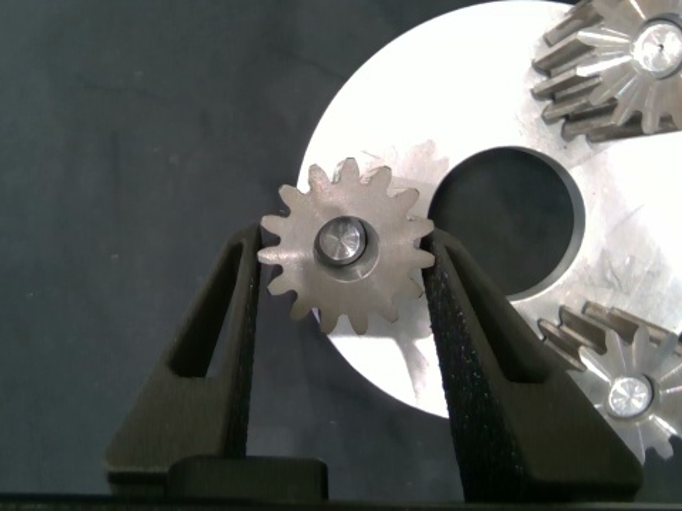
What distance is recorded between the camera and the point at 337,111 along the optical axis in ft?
0.474

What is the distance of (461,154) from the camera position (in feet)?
0.485

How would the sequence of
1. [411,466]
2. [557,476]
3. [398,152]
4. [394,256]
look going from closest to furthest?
[557,476] → [394,256] → [398,152] → [411,466]

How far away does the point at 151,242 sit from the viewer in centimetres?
15.9

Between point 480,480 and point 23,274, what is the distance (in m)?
0.164

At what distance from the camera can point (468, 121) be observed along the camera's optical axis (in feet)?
0.480

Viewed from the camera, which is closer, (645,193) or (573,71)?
(573,71)

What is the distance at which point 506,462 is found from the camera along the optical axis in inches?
2.85

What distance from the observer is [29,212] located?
15.6cm

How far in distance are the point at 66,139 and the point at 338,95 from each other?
96 mm

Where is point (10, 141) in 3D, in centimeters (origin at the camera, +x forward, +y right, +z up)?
(15.2, -11.7, 4.0)

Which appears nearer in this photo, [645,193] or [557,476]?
[557,476]

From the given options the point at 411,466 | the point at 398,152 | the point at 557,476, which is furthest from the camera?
the point at 411,466

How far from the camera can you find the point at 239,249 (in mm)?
108

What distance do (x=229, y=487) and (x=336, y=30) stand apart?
5.44 inches

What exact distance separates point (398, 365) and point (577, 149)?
8.9 centimetres

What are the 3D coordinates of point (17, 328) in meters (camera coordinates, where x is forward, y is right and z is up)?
(0.163, -0.122, -0.028)

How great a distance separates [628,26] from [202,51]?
12.1 centimetres

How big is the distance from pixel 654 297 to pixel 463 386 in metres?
0.103

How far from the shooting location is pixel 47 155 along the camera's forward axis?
0.153m

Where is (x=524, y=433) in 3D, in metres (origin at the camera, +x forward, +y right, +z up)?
(0.071, 0.027, -0.027)

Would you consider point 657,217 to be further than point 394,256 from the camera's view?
Yes

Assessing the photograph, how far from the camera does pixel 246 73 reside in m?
0.151
